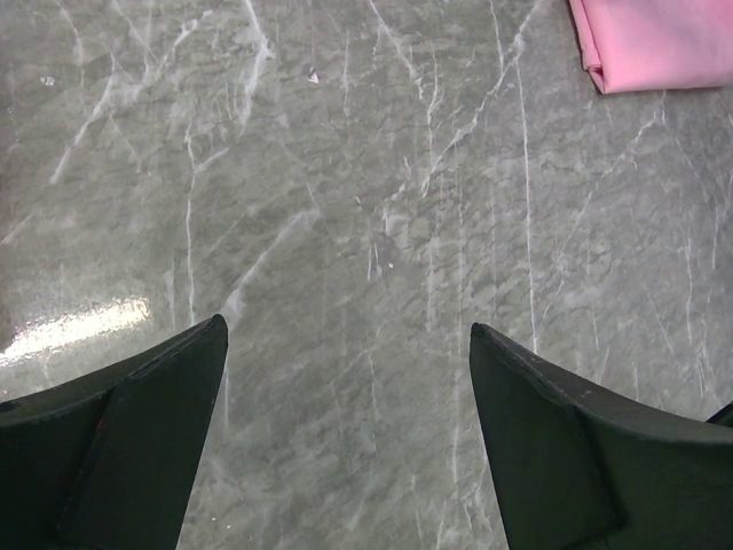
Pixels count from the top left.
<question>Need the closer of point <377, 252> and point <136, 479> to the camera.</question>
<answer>point <136, 479></answer>
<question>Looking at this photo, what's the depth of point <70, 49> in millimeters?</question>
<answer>286</answer>
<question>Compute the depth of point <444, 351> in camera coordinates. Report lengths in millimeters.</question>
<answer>356</answer>
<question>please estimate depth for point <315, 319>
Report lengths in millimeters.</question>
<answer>319</answer>
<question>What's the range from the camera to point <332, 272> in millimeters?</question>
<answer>330</answer>
